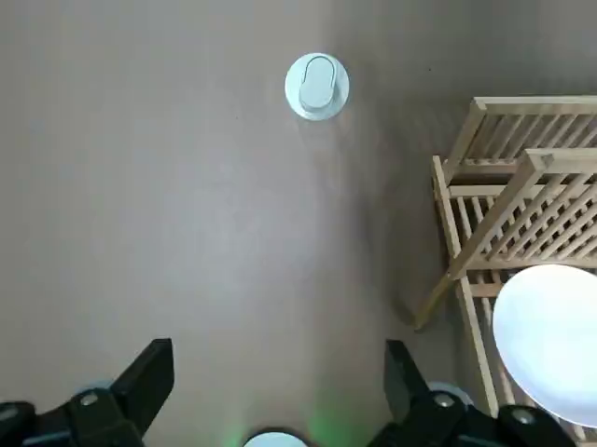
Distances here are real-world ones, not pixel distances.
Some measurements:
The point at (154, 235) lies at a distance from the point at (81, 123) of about 204mm.
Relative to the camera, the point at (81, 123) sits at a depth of 555mm.
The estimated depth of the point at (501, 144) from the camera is 500mm.
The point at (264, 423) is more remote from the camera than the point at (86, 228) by 92mm.
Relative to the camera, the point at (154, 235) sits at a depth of 602mm.
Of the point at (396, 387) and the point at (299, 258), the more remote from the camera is the point at (299, 258).
